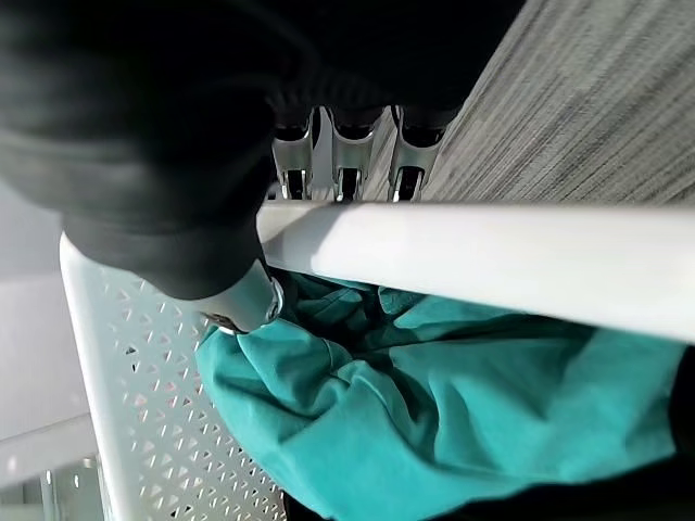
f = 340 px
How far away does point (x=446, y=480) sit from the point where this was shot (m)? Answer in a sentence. I'd estimate 0.108m.
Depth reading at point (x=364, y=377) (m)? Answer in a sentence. That's 0.118m.
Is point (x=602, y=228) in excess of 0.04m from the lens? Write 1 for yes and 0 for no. 1
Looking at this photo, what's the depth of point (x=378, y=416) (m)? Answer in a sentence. It's roughly 0.114m from the lens.
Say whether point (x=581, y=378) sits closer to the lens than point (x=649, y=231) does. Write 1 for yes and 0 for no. 0
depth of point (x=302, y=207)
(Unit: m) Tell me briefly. Approximately 0.111m.
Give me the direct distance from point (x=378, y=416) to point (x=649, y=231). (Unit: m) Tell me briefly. Around 0.086m.
